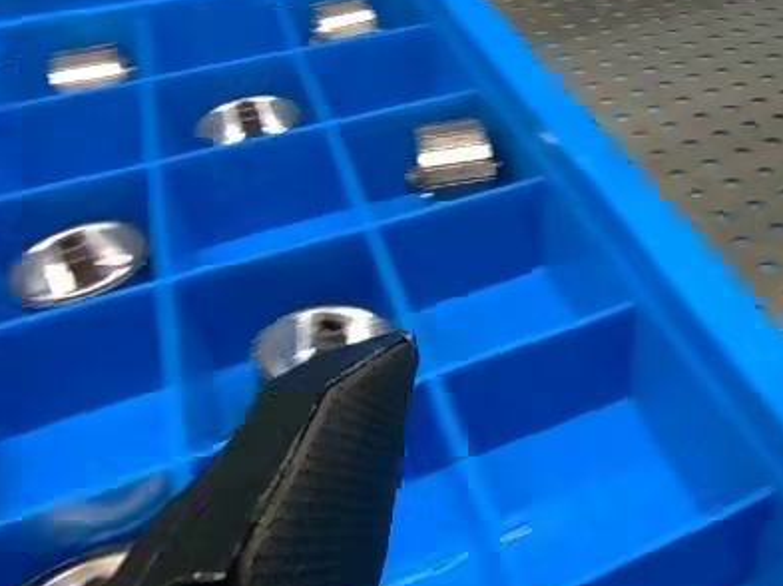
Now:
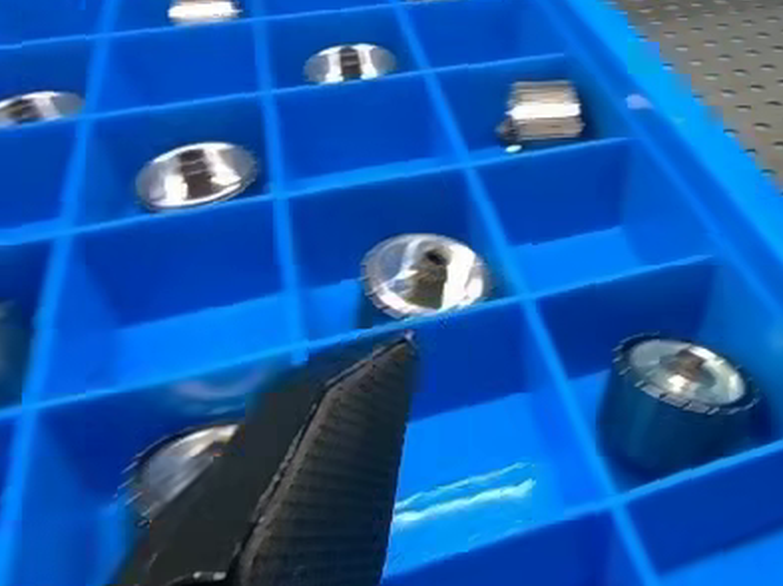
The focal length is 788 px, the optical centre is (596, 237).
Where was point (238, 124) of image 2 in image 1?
[125, 200]
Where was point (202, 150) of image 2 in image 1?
[83, 233]
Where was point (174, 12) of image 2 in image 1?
[55, 79]
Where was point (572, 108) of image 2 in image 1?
[482, 150]
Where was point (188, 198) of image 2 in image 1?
[73, 288]
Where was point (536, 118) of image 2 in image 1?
[445, 164]
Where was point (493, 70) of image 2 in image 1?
[401, 114]
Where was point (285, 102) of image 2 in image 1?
[176, 171]
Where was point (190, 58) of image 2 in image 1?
[72, 128]
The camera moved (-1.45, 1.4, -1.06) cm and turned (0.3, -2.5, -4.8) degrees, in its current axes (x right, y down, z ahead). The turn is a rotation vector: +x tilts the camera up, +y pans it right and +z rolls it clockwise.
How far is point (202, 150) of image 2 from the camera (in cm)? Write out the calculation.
In image 1: (83, 233)
Lens distortion: small
With the camera's turn undone = (83, 233) rotated by (-0.3, 2.5, 4.8) degrees = (133, 197)
Parallax in x = 133 - 202 = -69 px
Pixels from centre = 133 - 596 = -463 px
Depth = (focal length * move right - pixels from centre * move ahead) / parallax = (788 * (-1.45) - (-463) * (-1.06)) / (-69) = (-1142.6 - 490.78) / (-69) = -1633.38 / (-69) = 23.7 cm
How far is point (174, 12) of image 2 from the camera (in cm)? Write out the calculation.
In image 1: (55, 79)
Lens distortion: too large to triangulate
Depth: about 28.1 cm
